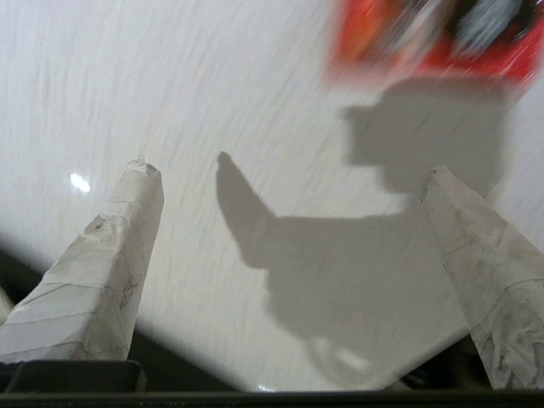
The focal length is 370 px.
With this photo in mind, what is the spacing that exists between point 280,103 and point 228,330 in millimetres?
139

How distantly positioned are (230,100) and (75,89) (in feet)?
0.236

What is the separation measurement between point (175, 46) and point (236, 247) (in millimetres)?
99

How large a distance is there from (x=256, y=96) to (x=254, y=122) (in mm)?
11

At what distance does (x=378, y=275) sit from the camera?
0.612ft

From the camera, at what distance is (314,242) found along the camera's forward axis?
183mm

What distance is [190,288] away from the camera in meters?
0.209

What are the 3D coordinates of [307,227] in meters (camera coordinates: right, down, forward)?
(0.018, 0.012, 0.180)

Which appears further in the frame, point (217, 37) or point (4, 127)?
point (4, 127)

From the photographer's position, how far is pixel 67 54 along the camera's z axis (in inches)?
6.15

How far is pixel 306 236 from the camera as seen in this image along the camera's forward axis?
0.182 m

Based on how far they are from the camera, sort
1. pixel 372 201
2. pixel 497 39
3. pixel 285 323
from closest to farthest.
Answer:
pixel 497 39 < pixel 372 201 < pixel 285 323

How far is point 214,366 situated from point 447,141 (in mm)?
193

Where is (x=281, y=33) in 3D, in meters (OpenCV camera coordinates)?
(0.004, -0.066, 0.141)

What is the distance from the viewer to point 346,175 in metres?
0.165

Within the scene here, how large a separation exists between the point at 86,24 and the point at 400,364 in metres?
0.236

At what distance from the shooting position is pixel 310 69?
0.477 ft

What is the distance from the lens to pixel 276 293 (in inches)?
7.94

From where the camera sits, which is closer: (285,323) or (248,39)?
(248,39)

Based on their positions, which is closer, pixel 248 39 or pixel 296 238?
pixel 248 39

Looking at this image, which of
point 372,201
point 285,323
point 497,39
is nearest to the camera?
point 497,39

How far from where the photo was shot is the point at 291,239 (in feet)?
0.605

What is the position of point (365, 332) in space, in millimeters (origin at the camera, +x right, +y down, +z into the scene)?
(53, 72, 205)
